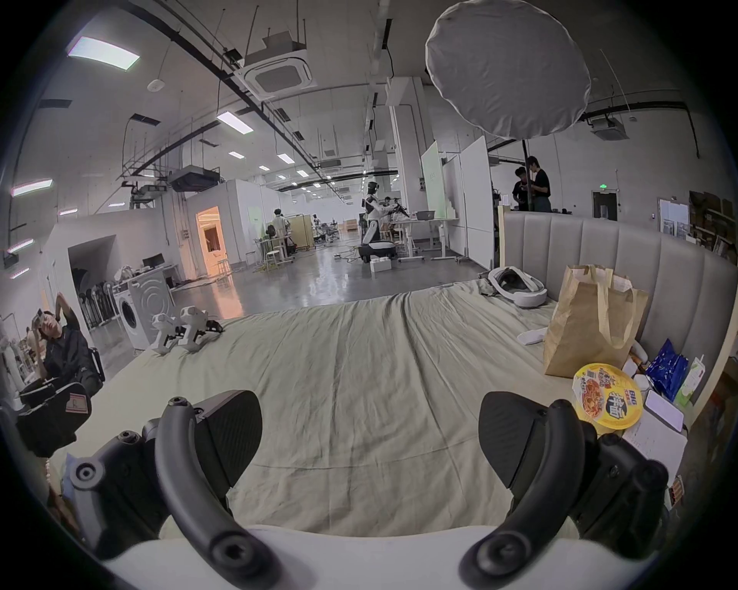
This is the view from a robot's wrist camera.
The estimated depth of the surface at (364,273) from the camera is twelve feet.
The estimated depth of the surface at (196,206) from the camera is eighteen feet.
The estimated depth of the surface at (341,149) from the camera is twenty-one feet.
